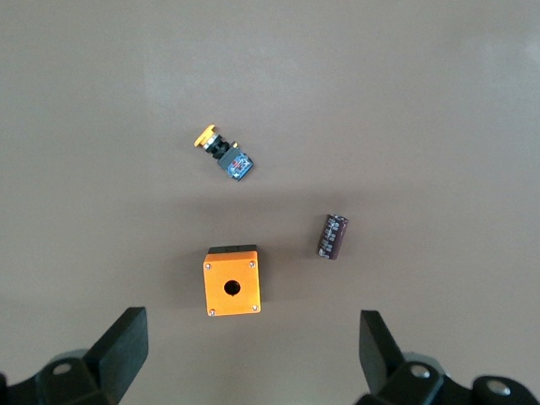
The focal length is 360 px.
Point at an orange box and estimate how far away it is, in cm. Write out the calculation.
Position in the image: (232, 278)
Edges: (229, 247), (234, 314)
Span in pixels = sqrt((234 - 229)^2 + (314 - 247)^2) = 67 px
Physical span: about 9.2 cm
Depth = focal length * physical span / span in pixels = 360 * 9.2 / 67 = 49.4 cm
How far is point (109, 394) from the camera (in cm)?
11.8
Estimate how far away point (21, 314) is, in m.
0.534
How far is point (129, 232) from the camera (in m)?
0.525
